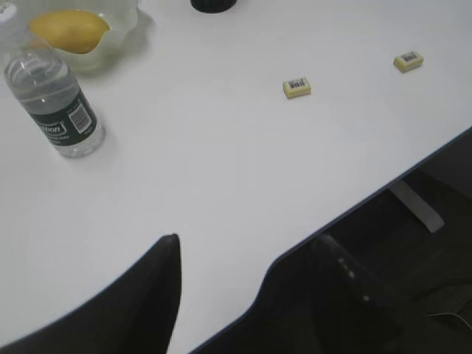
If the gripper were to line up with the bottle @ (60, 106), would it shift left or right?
Left.
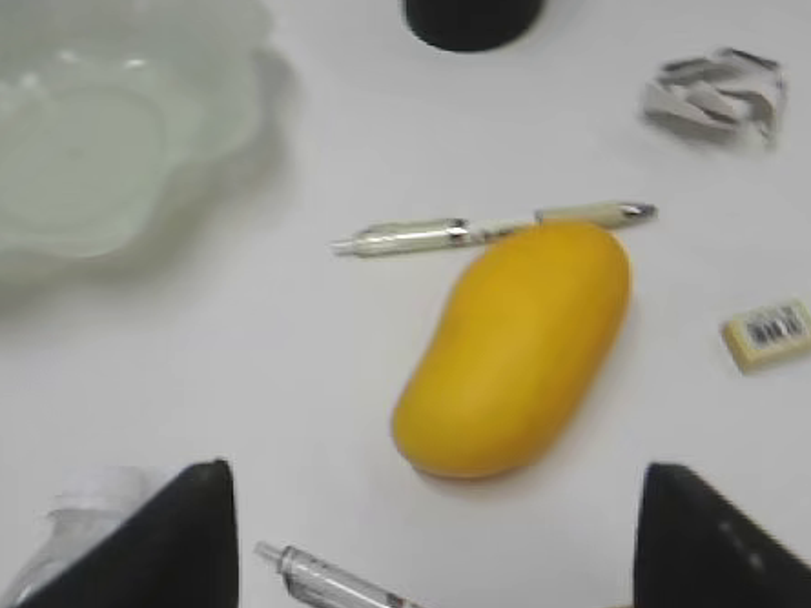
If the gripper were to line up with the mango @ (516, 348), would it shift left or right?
Right.
